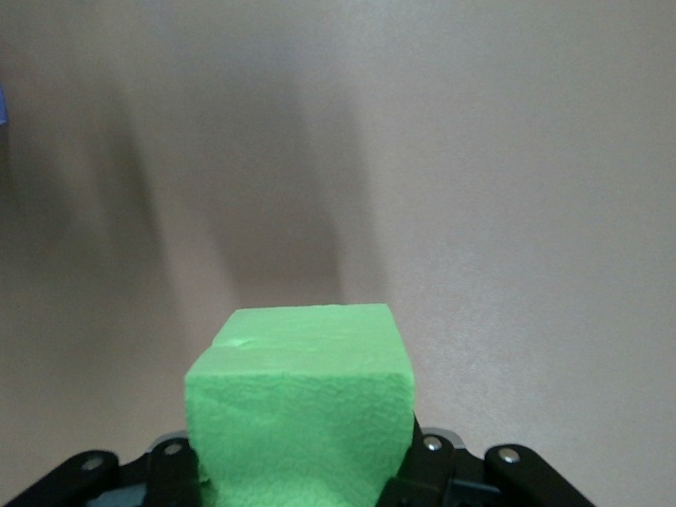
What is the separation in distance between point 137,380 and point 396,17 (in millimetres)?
276

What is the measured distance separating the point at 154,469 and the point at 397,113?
208 mm

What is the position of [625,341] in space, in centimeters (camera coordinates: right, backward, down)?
(17.0, -24.2, 5.2)

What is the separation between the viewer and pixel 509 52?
23.0 centimetres

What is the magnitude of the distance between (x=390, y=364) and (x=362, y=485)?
1.32 inches

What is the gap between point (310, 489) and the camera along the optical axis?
0.11m

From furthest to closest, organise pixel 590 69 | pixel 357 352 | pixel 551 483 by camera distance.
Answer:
pixel 590 69 > pixel 357 352 > pixel 551 483

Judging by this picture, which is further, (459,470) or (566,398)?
(566,398)

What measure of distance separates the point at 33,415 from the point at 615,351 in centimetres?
37.8

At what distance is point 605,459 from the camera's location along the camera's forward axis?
9.81 inches

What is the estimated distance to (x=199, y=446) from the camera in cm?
11.0

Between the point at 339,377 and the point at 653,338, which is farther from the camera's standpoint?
the point at 653,338

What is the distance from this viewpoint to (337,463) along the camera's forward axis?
0.11m

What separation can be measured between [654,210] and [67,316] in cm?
36.8

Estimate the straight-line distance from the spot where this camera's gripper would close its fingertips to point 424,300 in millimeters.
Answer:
109

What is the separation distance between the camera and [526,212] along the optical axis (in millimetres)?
238

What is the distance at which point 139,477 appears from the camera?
10.7 centimetres

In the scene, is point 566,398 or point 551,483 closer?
point 551,483

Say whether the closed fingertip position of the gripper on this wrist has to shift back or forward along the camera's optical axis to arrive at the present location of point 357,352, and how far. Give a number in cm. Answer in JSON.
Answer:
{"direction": "back", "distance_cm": 4.6}

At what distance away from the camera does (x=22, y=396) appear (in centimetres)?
27.4

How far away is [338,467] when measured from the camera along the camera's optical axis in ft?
0.36

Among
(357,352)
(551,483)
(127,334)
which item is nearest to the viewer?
(551,483)

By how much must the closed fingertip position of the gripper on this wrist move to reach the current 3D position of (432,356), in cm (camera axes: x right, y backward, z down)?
(6.7, -8.7, 0.2)

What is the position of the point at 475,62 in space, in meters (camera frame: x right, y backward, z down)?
(0.077, -0.232, -0.110)

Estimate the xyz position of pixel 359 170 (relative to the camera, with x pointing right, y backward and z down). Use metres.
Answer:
(0.011, -0.243, -0.050)

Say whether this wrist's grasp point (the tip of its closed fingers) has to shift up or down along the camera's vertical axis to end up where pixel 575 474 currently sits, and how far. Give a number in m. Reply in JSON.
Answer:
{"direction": "down", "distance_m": 0.077}

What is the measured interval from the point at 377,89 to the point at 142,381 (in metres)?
0.24
